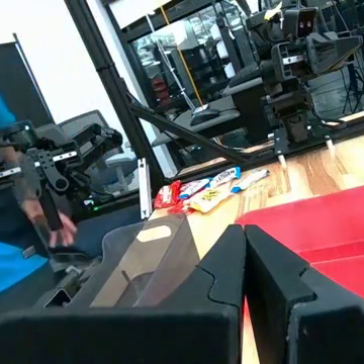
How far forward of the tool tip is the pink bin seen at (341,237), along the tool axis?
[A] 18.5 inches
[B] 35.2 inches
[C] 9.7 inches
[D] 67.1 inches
[C]
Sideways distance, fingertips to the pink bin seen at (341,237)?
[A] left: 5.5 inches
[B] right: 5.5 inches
[B]
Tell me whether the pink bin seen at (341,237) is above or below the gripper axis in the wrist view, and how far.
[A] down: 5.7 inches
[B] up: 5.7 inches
[A]
